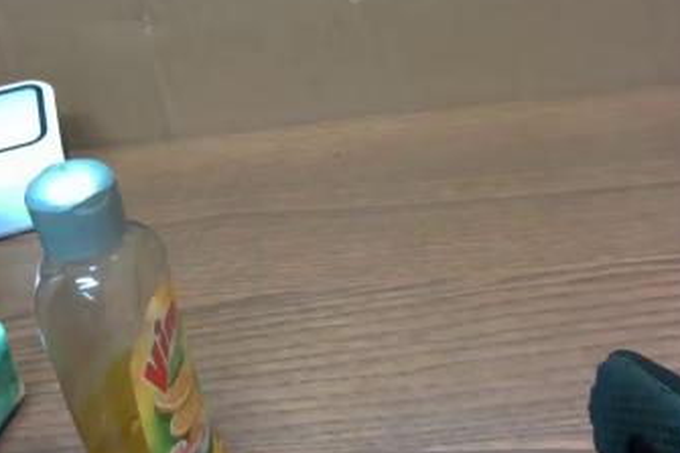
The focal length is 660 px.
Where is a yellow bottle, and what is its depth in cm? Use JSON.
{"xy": [106, 295], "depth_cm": 22.8}
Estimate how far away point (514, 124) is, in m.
0.57
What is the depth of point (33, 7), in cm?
61.8
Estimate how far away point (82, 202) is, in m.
0.22
